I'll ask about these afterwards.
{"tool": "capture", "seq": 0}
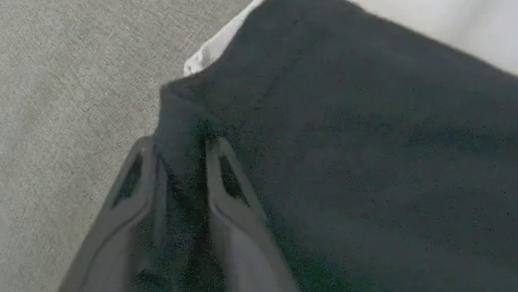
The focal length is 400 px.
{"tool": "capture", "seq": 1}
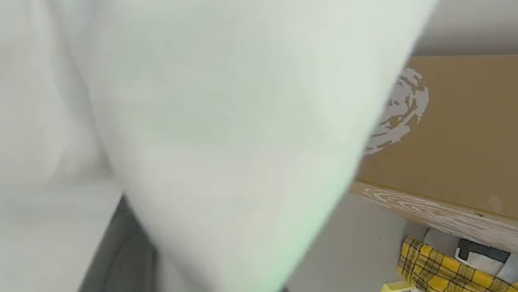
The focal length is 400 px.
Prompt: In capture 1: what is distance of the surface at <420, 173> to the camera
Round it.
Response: roughly 27 inches

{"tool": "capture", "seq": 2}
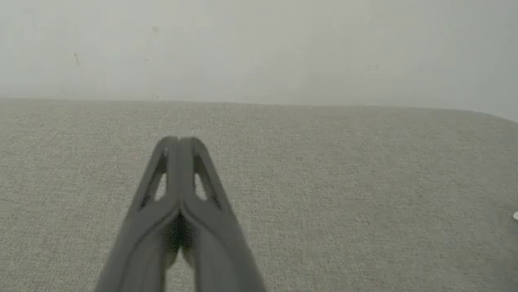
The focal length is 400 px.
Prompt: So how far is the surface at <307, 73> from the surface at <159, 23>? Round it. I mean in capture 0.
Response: roughly 3 inches

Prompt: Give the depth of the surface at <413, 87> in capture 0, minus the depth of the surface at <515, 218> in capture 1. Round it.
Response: -19 inches

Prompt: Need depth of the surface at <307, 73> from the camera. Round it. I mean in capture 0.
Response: roughly 5 inches

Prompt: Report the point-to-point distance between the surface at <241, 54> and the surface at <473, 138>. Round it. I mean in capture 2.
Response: roughly 12 inches

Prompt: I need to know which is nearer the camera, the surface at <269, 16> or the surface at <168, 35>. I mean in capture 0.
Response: the surface at <269, 16>

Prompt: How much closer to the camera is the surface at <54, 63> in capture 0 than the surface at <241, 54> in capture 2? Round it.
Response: 15 inches

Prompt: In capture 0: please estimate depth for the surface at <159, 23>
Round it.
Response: roughly 6 inches

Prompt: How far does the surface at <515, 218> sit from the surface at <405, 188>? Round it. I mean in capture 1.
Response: roughly 6 inches

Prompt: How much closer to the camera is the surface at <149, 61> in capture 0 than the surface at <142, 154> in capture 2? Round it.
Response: 7 inches

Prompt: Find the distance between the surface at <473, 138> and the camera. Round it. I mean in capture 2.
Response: roughly 16 inches

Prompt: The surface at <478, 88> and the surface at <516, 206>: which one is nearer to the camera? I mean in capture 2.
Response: the surface at <516, 206>

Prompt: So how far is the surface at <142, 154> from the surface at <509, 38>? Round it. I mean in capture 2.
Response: roughly 20 inches

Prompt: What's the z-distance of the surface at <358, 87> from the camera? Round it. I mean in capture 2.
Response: roughly 24 inches

